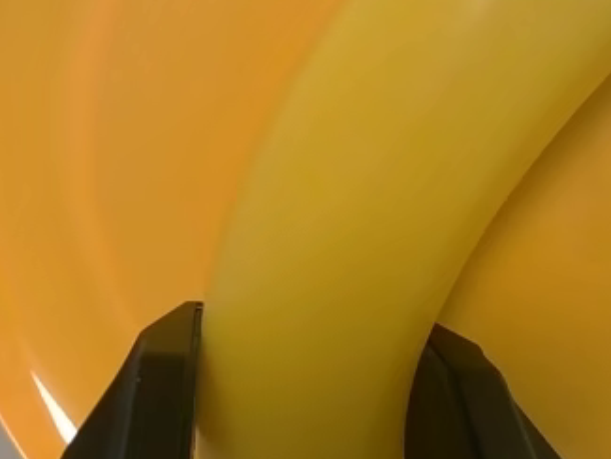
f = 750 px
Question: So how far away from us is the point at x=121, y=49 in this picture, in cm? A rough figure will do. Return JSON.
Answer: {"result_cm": 14}

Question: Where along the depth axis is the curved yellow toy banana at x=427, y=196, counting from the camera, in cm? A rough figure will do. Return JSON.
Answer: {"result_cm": 10}

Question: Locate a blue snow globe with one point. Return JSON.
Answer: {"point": null}

